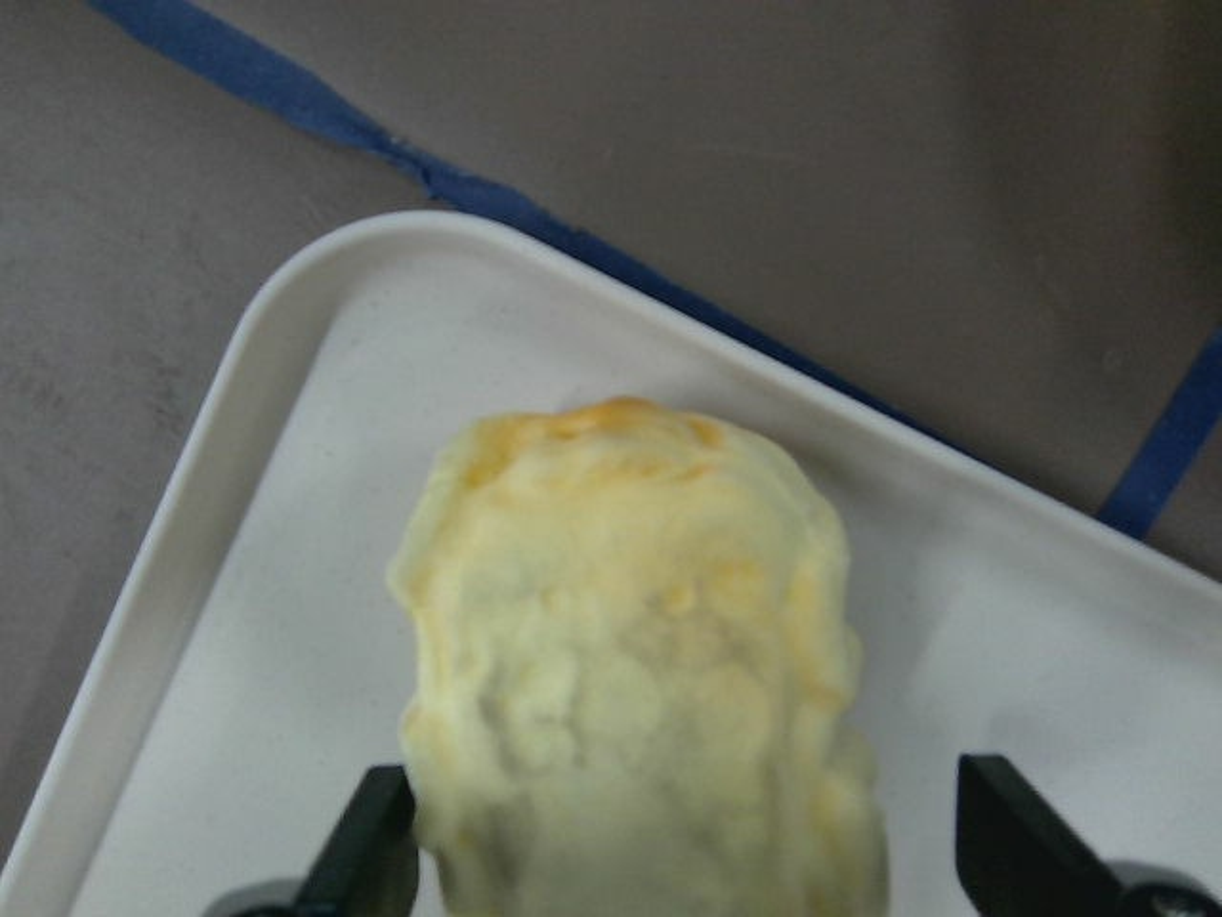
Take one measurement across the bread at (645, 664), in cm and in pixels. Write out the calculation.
Real size ~ 6.3 cm
Edges: (418, 682), (858, 649)
Apparent size = sqrt((858 - 418)**2 + (682 - 649)**2) = 441 px
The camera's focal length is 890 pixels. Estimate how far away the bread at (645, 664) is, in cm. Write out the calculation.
Distance from the camera = focal length * real size / apparent size = 890 * 6.3 / 441 = 12.7 cm
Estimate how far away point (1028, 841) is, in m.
0.119
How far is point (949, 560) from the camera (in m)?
0.161
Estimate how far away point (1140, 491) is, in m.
0.162
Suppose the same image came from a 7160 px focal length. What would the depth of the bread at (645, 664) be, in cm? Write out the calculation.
Distance from the camera = focal length * real size / apparent size = 7160 * 6.3 / 441 = 102.3 cm
